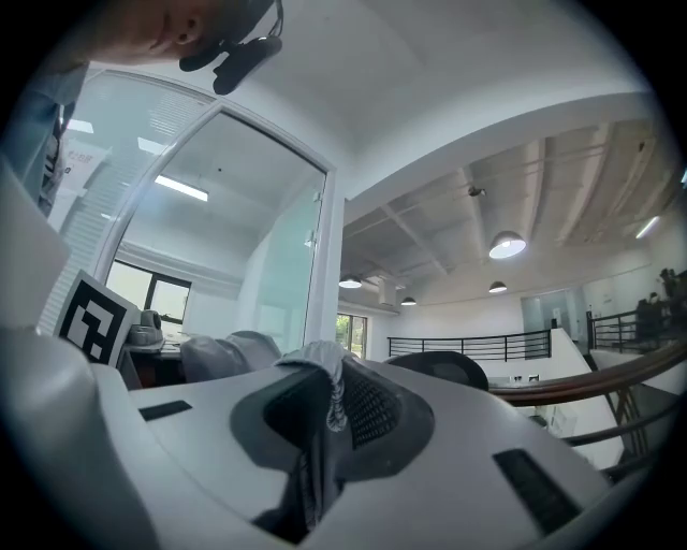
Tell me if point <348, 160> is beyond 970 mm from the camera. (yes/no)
Yes.
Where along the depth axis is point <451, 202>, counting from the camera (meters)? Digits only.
2.591
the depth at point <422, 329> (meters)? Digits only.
5.291
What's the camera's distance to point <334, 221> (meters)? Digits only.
0.991
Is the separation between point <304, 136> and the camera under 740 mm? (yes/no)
No.
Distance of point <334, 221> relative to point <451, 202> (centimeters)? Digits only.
284.3
